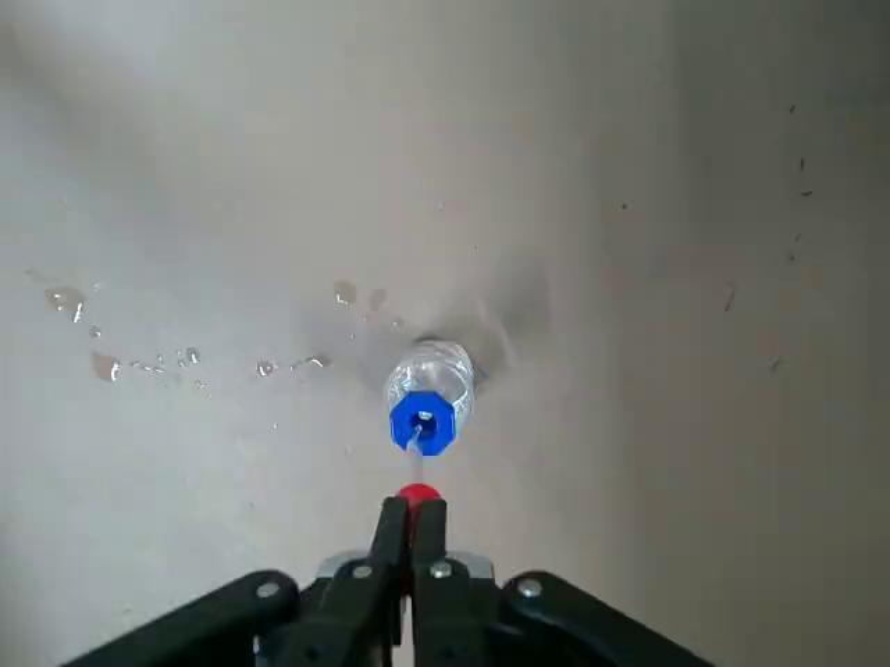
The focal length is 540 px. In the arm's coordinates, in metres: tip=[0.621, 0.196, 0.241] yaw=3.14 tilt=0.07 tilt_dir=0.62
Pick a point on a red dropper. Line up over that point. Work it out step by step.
Red dropper: at (415, 492)
Spot straight below the gripper: (447, 394)
Error right in the picture ≈ 0.000 m
Error up in the picture ≈ 0.011 m (measured parallel to the ground, though from here the point appears below the landing spot)
Picture right, in the arm's axes = (cos(yaw), sin(yaw)) = (cos(3.14), sin(3.14)) = (-1.000, 0.002)
Picture up, in the arm's axes = (-sin(yaw), cos(yaw)) = (-0.002, -1.000)
Move = error right × picture right + error up × picture up = 0.000 × (-1.000, 0.002) + 0.011 × (-0.002, -1.000) = (0.000, -0.011) m
Target = tip + move = (0.621, 0.196) + (0.000, -0.011) = (0.621, 0.185) m
Distance to move = √(0.000² + (-0.011)²) = 0.011 m
Lined up before the move (within 0.02 m)? 0.011 < 0.02, so yes
